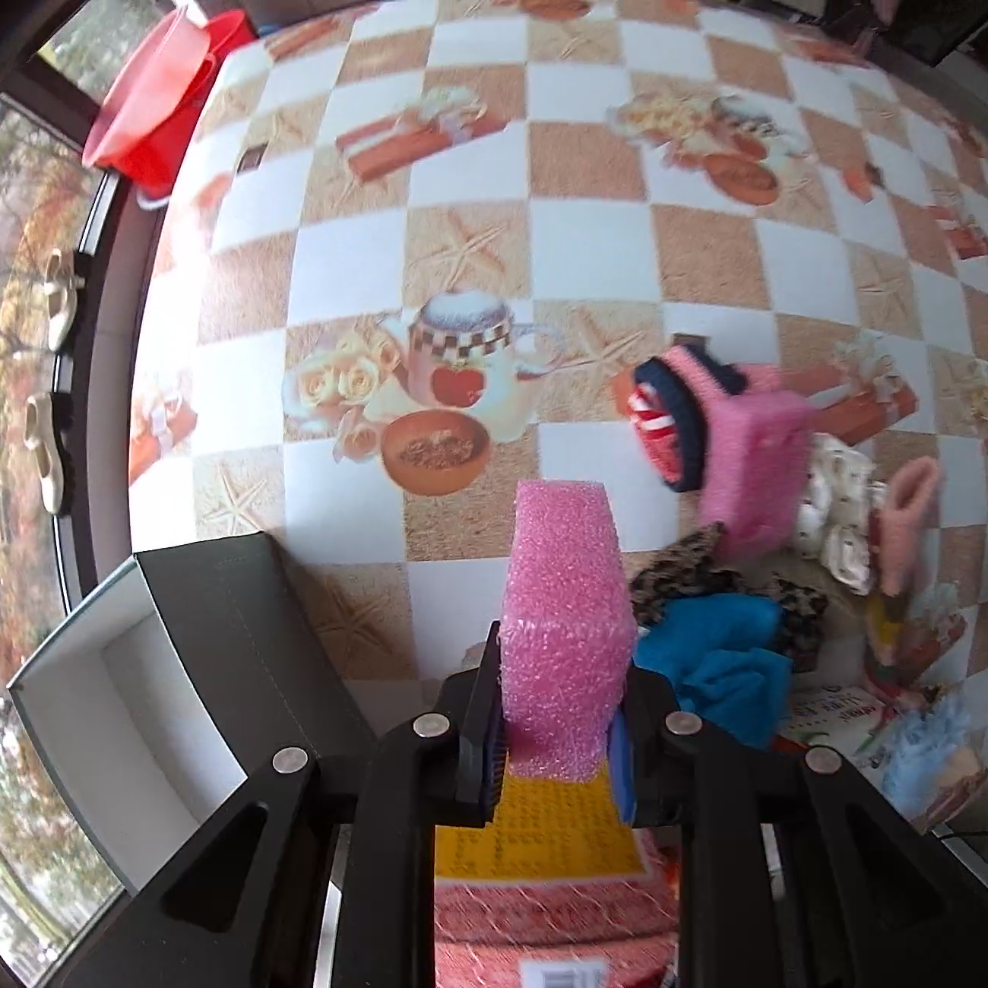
Figure out whether the pink sponge seen at (567, 636) or the blue cloth seen at (707, 643) is nearer the camera.

the pink sponge

dist the pink sponge seen at (567, 636) to the blue cloth seen at (707, 643) in mm? Roughly is fine.

approximately 130 mm

Let's figure out how wide the pink sponge seen at (567, 636) is. Give it in mm. Roughly is fine.

approximately 23 mm

